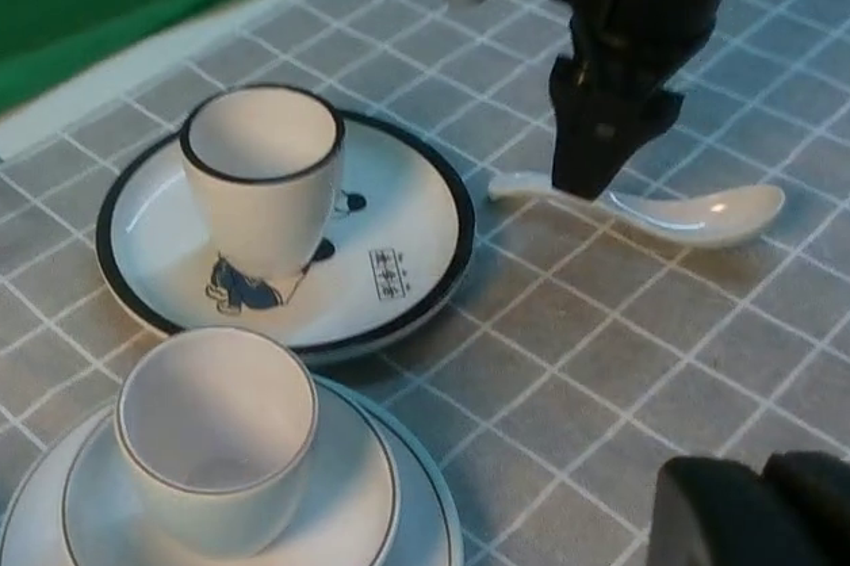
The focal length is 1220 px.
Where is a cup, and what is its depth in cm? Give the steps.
Position in the image: (215, 406)
Edge pixels: (192, 548), (233, 328)
Apparent span = √((233 - 192)² + (548 - 328)²) = 224 px
Physical span ≈ 8.1 cm
Distance from the camera = focal length · physical span / apparent span = 1220 · 8.1 / 224 = 44.1 cm
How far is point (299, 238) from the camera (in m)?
0.574
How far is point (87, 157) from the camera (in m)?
0.689
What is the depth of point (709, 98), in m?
0.704
